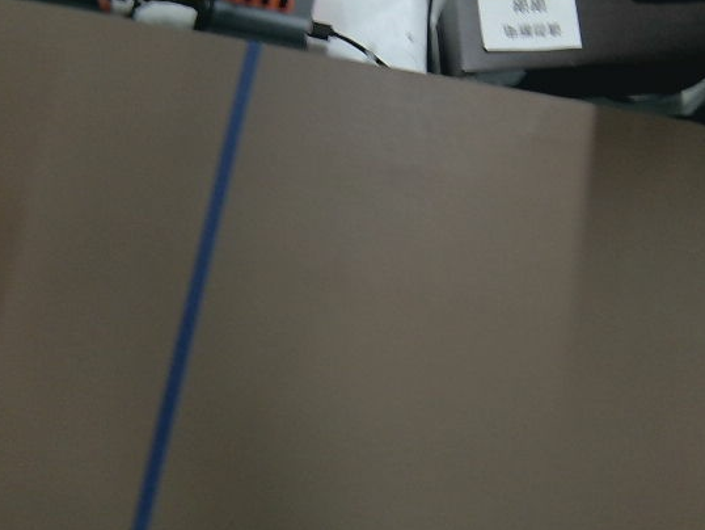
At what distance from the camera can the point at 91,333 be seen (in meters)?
0.392

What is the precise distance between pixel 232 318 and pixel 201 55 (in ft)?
0.602

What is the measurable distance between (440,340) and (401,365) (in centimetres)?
3.2

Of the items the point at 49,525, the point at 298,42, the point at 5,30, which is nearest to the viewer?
the point at 49,525

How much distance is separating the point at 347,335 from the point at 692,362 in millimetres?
241

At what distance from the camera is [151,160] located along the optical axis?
16.13 inches

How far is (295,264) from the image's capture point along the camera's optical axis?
0.407m

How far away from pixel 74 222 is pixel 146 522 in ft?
0.645

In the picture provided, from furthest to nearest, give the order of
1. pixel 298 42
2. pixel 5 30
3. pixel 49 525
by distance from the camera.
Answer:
pixel 298 42
pixel 5 30
pixel 49 525

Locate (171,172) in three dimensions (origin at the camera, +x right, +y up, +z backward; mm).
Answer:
(-122, 62, -409)

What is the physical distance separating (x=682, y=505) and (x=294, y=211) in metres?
0.328

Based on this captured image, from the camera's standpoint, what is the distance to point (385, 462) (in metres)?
0.395

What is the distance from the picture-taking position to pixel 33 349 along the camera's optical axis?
388mm

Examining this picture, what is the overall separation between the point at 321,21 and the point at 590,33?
0.228 meters

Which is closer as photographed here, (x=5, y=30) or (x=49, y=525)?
(x=49, y=525)

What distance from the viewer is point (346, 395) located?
39.9cm

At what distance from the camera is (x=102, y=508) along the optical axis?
37.9 centimetres

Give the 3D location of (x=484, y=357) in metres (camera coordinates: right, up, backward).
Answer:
(0.089, -0.062, -0.408)

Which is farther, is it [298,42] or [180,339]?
[298,42]

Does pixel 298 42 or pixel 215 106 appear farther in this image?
pixel 298 42

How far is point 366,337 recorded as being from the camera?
0.404m

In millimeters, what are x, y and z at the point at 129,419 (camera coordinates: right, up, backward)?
(-141, -97, -387)

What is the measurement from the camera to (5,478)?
37.7 cm
